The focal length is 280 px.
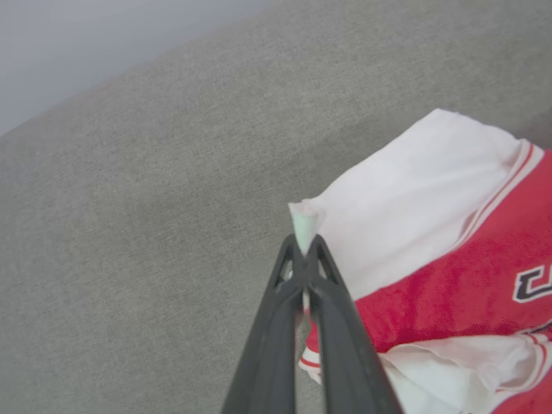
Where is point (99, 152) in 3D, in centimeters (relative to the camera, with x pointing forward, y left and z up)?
(27.6, 16.3, 5.1)

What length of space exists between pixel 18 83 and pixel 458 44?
0.532m

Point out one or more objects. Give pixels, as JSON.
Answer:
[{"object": "white sleeve", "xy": [411, 190]}]

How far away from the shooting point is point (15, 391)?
25.8 cm

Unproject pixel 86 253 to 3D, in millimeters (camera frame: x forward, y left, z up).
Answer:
(260, 163, -40)

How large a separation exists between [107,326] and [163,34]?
0.351 m

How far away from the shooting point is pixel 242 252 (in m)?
0.235

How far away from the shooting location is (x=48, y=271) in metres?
0.265

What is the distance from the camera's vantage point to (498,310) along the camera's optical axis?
0.636 ft

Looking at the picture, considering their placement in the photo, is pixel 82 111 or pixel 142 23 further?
pixel 142 23

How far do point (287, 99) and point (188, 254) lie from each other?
0.522 feet

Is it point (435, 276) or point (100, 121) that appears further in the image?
point (100, 121)

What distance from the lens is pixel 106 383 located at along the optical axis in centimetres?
24.1

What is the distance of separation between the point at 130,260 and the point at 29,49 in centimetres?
31.1

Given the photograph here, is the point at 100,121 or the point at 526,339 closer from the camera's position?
the point at 526,339

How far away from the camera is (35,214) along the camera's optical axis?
10.94 inches

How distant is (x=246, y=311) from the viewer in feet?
0.746

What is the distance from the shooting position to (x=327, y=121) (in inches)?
9.61
